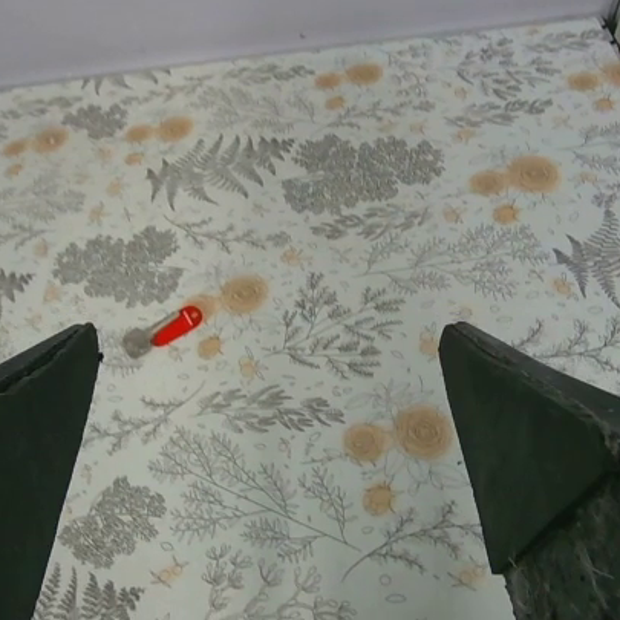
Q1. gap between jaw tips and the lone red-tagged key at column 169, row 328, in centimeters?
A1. Distance is 35.6 cm.

